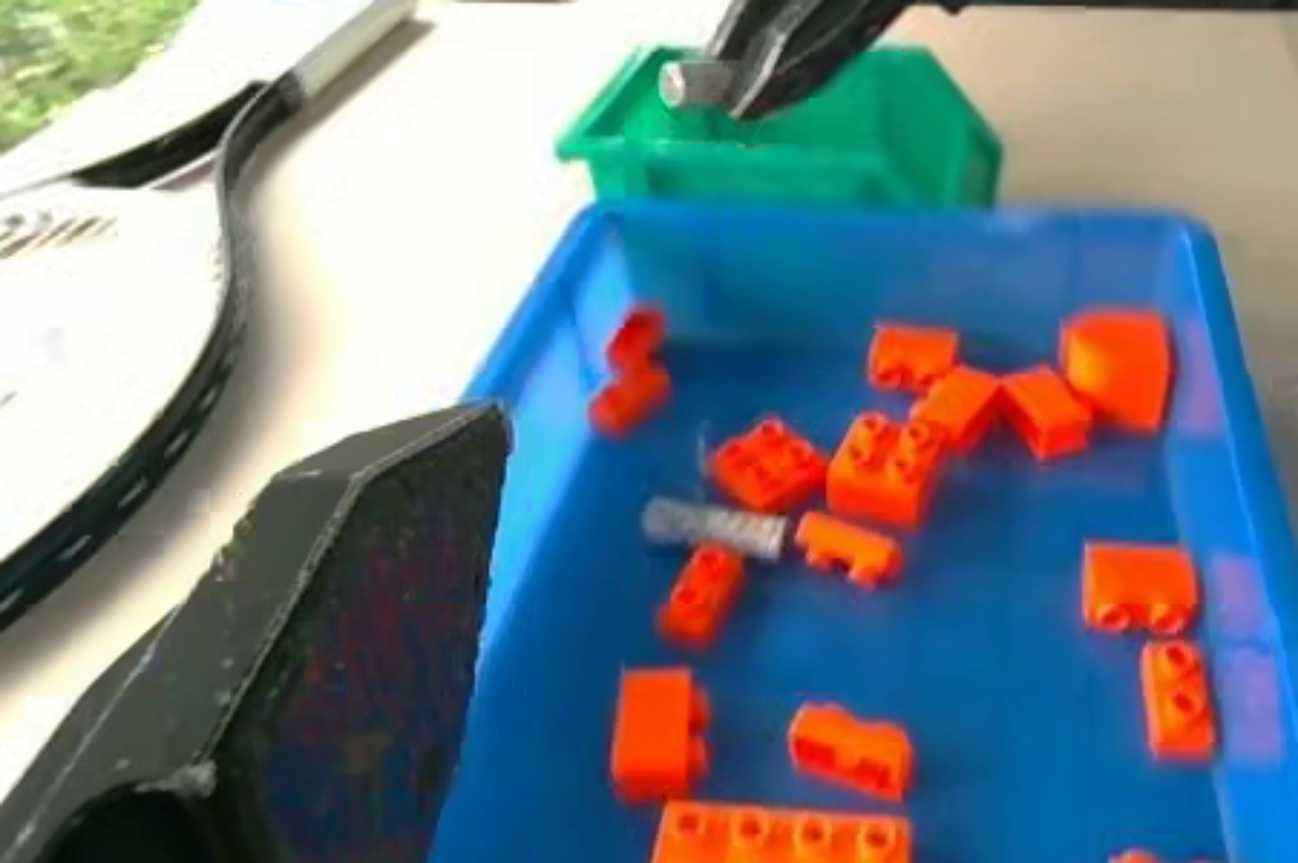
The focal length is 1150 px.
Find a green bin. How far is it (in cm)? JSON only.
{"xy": [919, 151], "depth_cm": 48.8}
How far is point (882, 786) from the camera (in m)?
0.276
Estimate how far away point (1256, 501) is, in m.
0.278
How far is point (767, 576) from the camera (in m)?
0.335
